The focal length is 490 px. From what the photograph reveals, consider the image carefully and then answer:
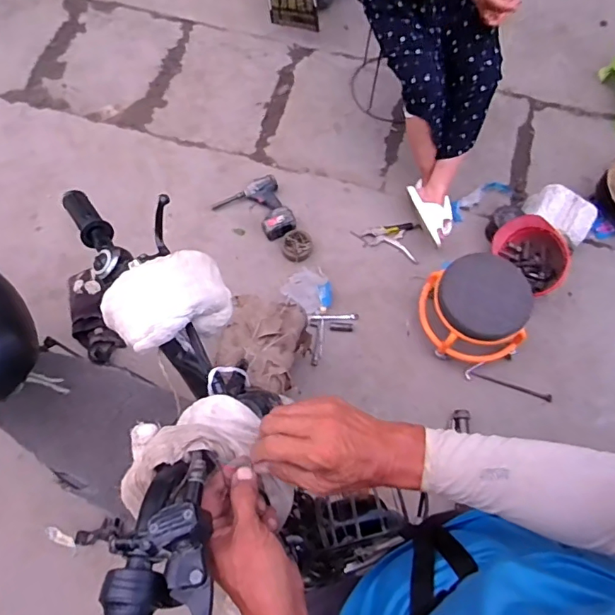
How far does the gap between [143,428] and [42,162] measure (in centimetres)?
172.0

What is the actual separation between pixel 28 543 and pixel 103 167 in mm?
1267

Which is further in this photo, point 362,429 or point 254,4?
point 254,4

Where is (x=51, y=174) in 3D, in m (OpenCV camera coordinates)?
(-0.961, -0.501, 1.836)

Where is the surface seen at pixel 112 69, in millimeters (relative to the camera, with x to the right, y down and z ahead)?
(-819, -997, 2046)

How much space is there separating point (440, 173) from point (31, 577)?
69.03 inches

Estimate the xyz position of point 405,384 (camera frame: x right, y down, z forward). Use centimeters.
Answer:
(30.8, 24.1, 153.5)

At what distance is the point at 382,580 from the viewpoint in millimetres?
554

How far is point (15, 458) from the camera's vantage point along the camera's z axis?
4.737 feet

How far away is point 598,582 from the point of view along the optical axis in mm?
427

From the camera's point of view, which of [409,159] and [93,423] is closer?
[93,423]

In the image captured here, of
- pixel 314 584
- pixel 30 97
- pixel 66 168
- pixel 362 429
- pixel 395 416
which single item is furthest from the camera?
pixel 30 97

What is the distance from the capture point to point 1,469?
142.2 centimetres

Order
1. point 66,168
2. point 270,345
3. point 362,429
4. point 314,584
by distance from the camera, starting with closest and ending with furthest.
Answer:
1. point 362,429
2. point 314,584
3. point 270,345
4. point 66,168

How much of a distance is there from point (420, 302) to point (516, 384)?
39.1 cm

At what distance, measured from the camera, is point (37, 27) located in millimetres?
2074

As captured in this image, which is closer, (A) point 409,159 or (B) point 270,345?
(B) point 270,345

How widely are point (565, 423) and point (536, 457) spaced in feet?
4.074

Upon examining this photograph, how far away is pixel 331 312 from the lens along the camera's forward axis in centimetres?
163.4

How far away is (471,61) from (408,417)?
1.093 meters

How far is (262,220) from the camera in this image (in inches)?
69.99

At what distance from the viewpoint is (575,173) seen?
1.750 metres

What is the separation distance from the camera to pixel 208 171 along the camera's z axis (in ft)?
5.998
